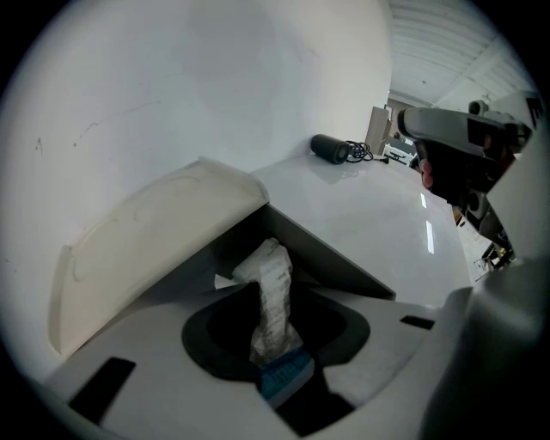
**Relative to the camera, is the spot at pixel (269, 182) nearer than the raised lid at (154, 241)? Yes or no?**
No

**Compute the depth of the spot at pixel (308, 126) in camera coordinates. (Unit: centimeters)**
34.4

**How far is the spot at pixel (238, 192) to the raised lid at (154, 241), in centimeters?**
8.3

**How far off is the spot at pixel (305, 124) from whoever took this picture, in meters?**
0.330

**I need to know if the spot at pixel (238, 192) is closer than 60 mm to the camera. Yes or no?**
No

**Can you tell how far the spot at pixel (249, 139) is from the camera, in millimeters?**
248

